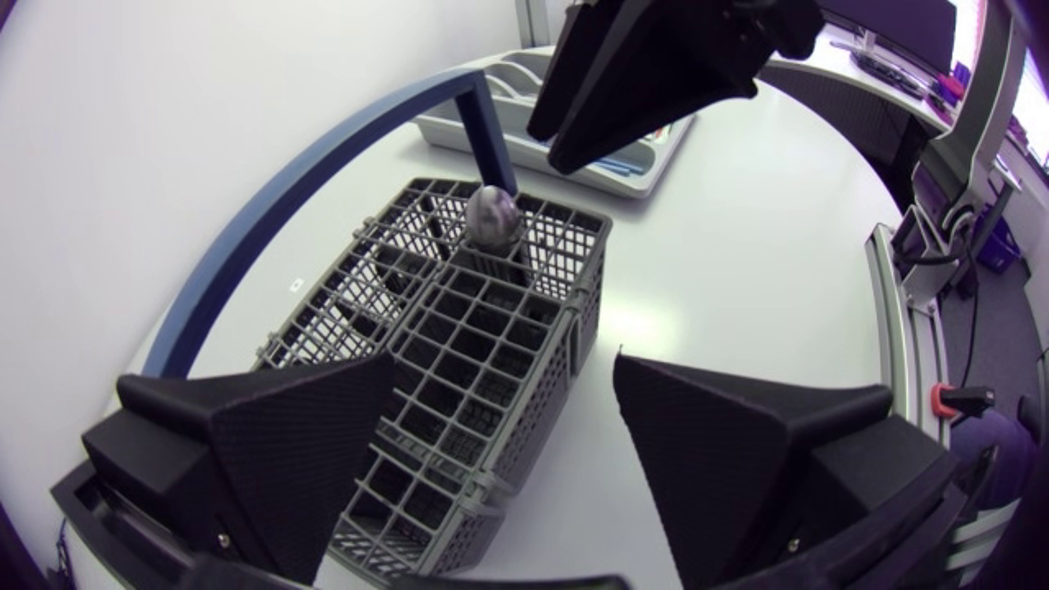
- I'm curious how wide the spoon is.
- Best guess: 29 millimeters.
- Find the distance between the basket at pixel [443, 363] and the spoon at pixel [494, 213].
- It's about 79 millimeters.
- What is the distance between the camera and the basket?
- 170 millimeters from the camera.
